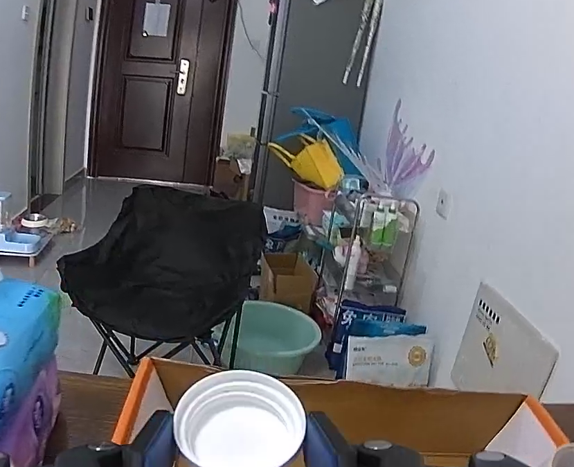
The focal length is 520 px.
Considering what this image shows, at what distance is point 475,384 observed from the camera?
135.0 cm

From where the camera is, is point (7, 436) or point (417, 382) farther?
point (417, 382)

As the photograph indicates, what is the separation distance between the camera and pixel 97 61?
4.15 m

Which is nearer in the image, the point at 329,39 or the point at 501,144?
the point at 501,144

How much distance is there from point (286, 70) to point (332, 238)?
1.09 meters

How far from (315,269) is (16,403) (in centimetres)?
205.3

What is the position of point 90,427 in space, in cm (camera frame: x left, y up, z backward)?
(15.8, -15.5, -37.5)

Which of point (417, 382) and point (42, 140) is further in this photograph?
point (42, 140)

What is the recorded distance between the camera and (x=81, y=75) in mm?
3922

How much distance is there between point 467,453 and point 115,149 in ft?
14.51

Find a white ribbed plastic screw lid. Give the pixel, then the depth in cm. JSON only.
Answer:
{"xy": [239, 432], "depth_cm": 14.1}

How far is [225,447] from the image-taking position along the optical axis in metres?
0.14

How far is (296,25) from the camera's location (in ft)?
8.83

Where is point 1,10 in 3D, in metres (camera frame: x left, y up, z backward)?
(1.422, 1.204, -2.203)

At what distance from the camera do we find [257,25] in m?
4.24

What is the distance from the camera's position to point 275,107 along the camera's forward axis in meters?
2.80

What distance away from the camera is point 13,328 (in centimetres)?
28.7

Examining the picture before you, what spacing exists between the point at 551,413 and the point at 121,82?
4.39m
